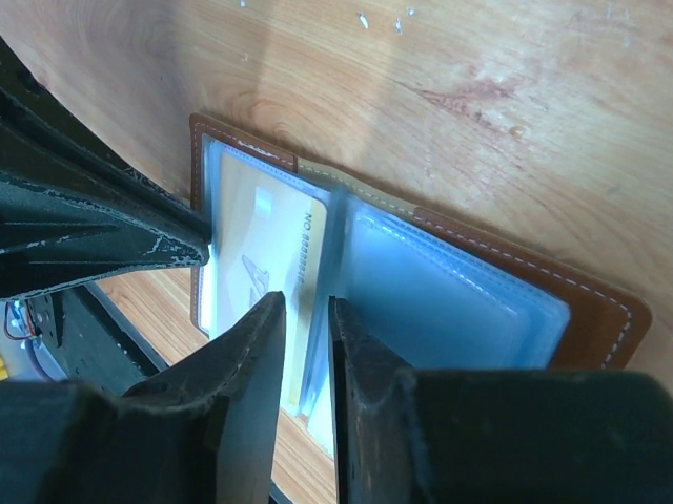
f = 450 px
how far away is point [46, 280] from the camera in this shot
Measure in inches. No need to be exact. Answer in a sentence.
It's roughly 6 inches from the lens.
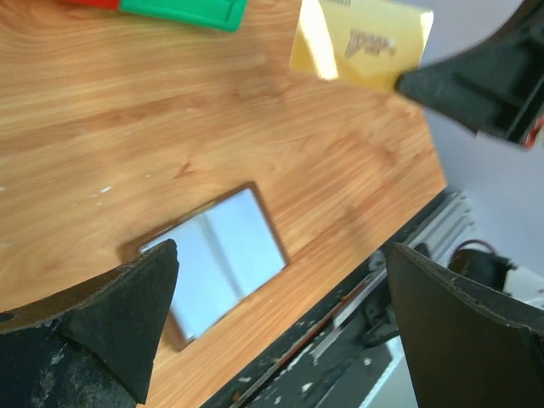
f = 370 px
how far away is point [130, 242] from the camera in this shot
Measure in inches. No need to be exact. Answer in a sentence.
It's roughly 12 inches from the lens.
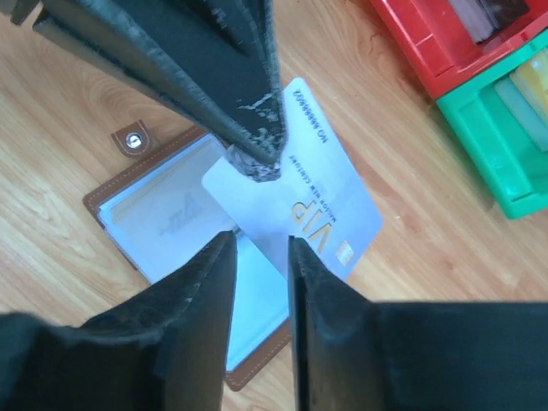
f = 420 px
how far away is point [49, 305] from the camera in this shot
Measure in inches. No need to be exact. Answer in a sentence.
It's roughly 10 inches from the lens.
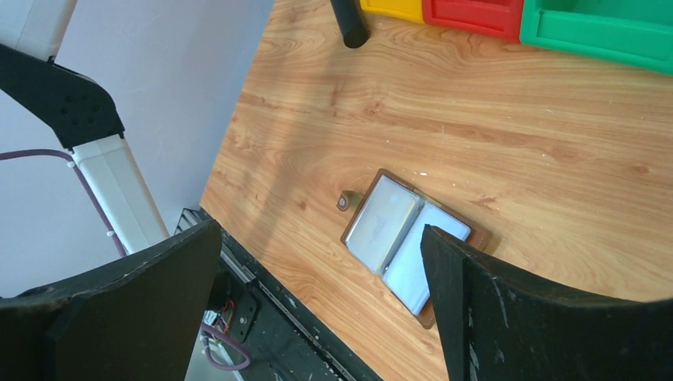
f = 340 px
how far away is point [451, 194] from the camera in this shot
Measure in inches. No need to be exact. Answer in a sentence.
It's roughly 13 inches from the lens.
